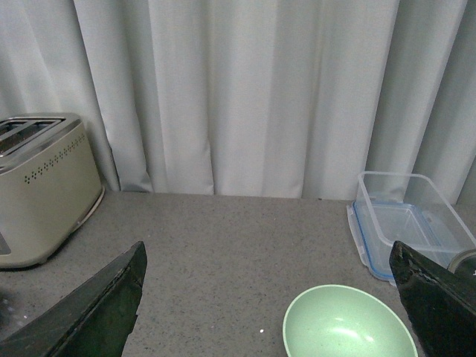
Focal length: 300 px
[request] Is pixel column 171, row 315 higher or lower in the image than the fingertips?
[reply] Lower
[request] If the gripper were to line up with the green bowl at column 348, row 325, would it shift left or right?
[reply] Right
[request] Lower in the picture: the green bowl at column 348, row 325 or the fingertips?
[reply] The green bowl at column 348, row 325
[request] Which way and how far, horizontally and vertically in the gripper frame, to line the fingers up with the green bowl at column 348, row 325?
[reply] 12.9 cm right / 26.7 cm down
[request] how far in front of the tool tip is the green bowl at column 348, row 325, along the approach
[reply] About 15.2 cm
